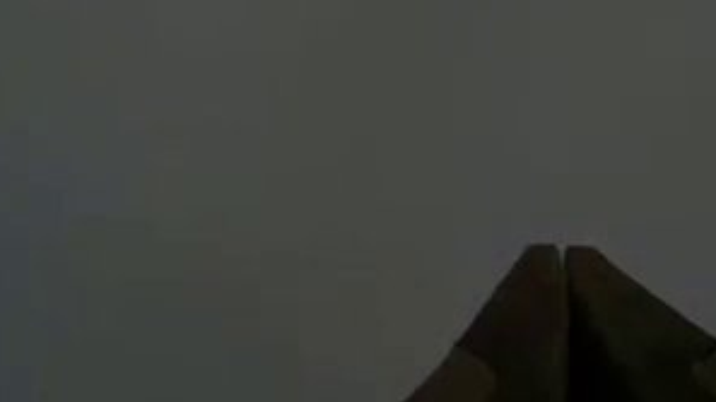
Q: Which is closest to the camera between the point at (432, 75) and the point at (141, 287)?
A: The point at (141, 287).
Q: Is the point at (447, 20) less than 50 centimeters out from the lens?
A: Yes.
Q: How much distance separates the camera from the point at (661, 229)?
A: About 38.5 centimeters.
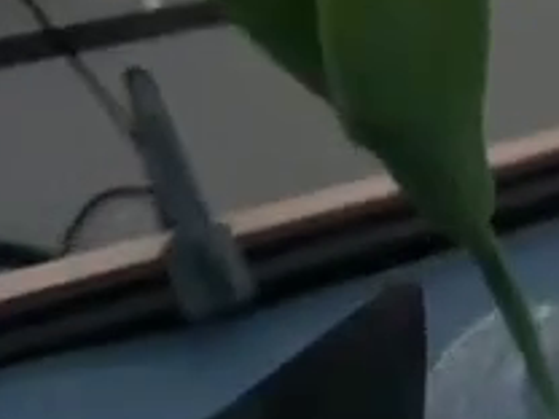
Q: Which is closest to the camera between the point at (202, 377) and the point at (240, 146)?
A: The point at (202, 377).
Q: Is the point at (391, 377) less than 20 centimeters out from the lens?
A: Yes.
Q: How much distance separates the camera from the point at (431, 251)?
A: About 31.7 centimeters.
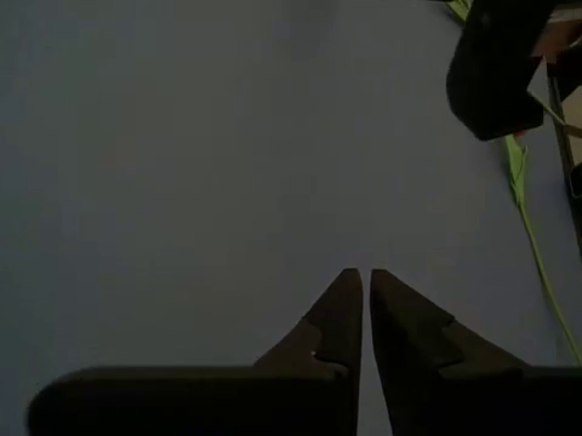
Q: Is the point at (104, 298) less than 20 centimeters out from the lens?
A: No.
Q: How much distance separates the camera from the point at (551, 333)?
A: About 36.1 centimeters.
